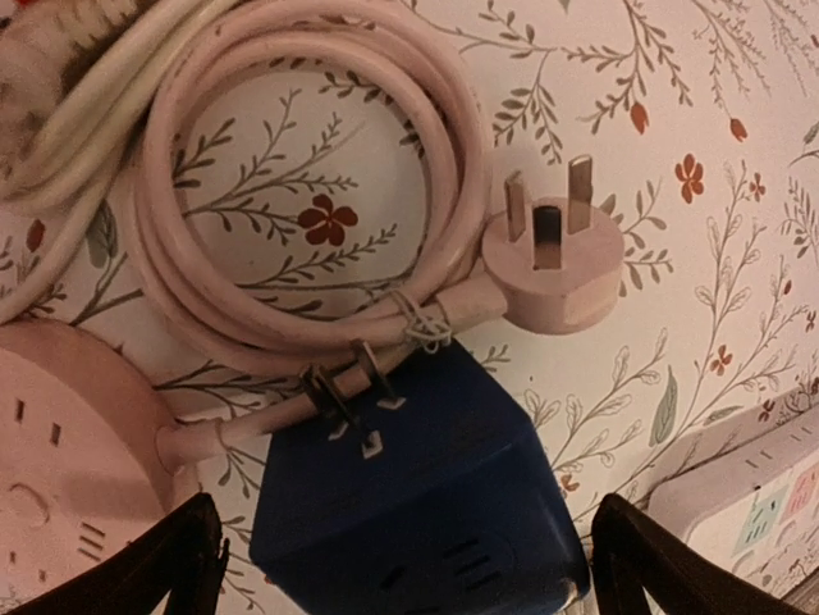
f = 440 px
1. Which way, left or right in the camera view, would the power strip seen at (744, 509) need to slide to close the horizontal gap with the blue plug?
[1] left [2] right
[1] left
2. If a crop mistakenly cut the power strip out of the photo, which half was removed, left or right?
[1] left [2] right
[2] right
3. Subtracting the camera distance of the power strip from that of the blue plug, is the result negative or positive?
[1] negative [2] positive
[1] negative
